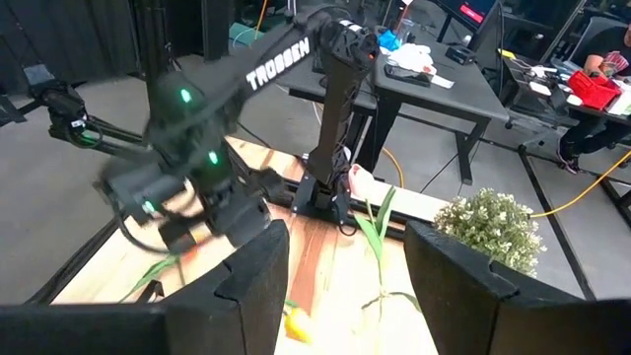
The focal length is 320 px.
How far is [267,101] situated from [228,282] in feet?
9.028

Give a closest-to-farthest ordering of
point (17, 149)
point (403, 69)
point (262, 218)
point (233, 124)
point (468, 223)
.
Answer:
point (233, 124) → point (262, 218) → point (468, 223) → point (403, 69) → point (17, 149)

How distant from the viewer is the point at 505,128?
319.9cm

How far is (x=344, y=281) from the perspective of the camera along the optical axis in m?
0.627

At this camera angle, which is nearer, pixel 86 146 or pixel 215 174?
pixel 215 174

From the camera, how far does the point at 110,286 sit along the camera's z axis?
51.9cm

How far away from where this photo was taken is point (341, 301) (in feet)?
1.950

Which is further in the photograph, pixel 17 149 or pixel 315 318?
pixel 17 149

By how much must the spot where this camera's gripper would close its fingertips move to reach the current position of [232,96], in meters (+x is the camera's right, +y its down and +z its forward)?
(-0.104, -0.105, 0.226)

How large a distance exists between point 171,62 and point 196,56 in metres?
2.641

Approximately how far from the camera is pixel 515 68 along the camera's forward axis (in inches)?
83.91

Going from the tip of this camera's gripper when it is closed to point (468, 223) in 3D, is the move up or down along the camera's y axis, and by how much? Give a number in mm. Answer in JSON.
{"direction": "down", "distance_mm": 60}

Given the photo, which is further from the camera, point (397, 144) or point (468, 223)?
point (397, 144)

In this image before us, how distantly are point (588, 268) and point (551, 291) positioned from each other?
2562 mm

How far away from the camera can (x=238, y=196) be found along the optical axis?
0.402 metres

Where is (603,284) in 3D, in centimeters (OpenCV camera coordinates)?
(169.6, 63.7, 190.3)

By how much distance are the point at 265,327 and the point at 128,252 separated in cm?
60.1

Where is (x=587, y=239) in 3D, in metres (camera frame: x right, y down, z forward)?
(1.836, 0.419, 2.187)

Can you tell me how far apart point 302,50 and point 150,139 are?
202mm

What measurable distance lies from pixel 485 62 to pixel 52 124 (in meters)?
2.745

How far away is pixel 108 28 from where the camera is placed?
2187 mm

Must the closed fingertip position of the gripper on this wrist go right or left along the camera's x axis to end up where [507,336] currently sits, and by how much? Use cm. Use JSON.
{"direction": "right", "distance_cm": 2.3}

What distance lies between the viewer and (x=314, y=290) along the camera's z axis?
0.599 meters

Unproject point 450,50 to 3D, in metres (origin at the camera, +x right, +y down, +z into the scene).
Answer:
(0.534, -0.530, 1.319)

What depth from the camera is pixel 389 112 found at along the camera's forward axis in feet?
3.587

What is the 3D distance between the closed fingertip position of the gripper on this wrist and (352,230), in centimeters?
62.6

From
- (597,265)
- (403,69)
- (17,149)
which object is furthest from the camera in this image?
(597,265)
